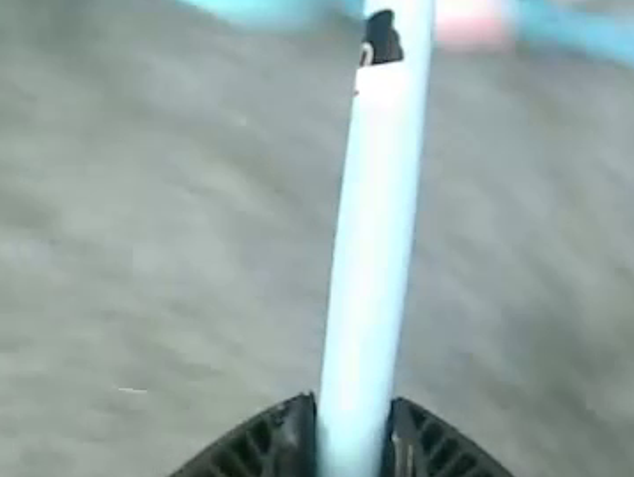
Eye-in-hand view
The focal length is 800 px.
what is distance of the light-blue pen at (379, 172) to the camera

~0.119 metres

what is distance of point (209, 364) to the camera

~0.223 metres

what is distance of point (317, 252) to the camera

~0.227 metres

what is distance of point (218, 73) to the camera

~0.228 metres

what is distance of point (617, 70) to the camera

~0.238 metres

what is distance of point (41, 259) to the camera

~0.221 metres

